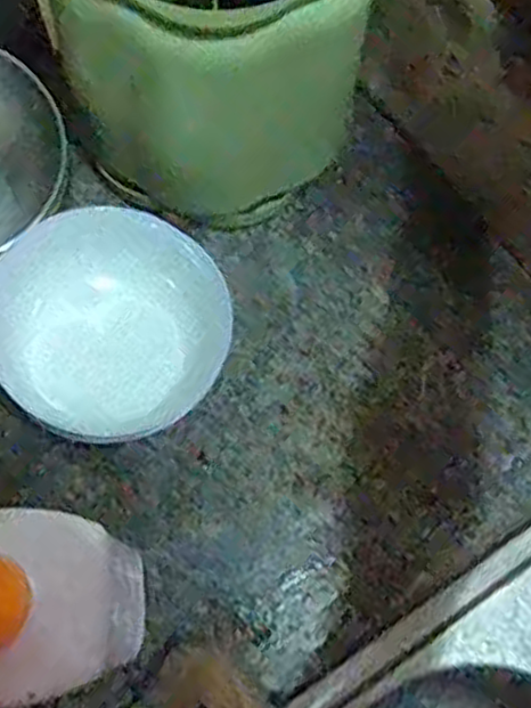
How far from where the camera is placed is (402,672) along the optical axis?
1.697 ft

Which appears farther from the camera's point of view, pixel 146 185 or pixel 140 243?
pixel 146 185

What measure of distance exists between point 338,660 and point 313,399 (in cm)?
15.7

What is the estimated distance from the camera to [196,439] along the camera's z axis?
54.8 centimetres

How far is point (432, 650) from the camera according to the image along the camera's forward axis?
520 millimetres

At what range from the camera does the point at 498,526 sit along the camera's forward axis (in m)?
0.542

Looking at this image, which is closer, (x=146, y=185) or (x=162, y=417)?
(x=162, y=417)

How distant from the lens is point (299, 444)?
21.79 inches

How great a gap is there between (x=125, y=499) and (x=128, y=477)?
0.014 m

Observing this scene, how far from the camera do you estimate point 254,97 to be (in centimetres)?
54.4

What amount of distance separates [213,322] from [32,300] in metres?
0.110

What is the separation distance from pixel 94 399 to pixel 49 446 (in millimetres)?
73

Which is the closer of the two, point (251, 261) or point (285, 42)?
point (285, 42)

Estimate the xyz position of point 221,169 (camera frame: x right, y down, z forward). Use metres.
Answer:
(-0.031, -0.130, 0.567)

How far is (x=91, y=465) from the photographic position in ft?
1.779

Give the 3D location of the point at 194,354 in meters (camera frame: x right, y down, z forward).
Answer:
(-0.044, -0.001, 0.511)

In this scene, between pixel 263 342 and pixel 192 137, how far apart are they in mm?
150

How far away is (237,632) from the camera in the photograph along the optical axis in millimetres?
518

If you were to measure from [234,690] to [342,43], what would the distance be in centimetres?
40.2

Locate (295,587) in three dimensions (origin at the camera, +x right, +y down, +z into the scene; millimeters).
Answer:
(18, 140, 528)

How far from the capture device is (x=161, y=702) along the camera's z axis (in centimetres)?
49.6
